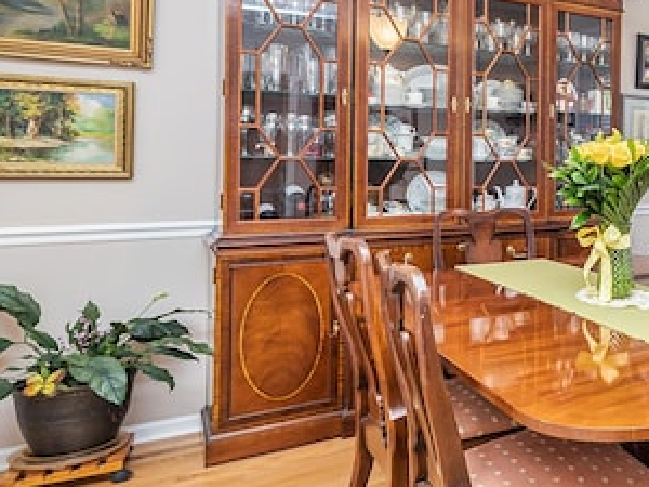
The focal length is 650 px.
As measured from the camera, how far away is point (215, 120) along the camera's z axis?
3.13m

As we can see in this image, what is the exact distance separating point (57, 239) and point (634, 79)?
3.41 m

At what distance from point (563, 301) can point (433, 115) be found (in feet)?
4.55

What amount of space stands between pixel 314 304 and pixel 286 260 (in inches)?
9.2

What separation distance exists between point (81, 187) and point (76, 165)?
9cm

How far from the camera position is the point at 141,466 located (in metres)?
2.95

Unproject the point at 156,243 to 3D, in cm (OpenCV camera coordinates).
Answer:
(-71, -1, 313)

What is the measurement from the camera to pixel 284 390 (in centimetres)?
296

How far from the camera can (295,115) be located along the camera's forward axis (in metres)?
2.95

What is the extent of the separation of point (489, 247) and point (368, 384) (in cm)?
130

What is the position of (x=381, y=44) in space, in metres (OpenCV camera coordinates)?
(0.27, -0.93, 2.99)

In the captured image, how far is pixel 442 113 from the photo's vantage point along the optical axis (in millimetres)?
3117

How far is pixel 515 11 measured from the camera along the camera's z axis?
3165mm

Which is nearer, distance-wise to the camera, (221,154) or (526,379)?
(526,379)

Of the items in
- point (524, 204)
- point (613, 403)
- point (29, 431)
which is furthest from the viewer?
point (524, 204)

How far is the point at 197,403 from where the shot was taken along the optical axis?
128 inches

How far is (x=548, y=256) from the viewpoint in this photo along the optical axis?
131 inches

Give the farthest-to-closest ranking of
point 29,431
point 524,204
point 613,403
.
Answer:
point 524,204
point 29,431
point 613,403

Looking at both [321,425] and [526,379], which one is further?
[321,425]

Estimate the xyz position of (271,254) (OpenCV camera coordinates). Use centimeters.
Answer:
(-20, 4, 287)

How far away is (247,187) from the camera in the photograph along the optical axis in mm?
2911

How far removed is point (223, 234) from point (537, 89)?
1762mm

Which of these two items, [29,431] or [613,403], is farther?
[29,431]
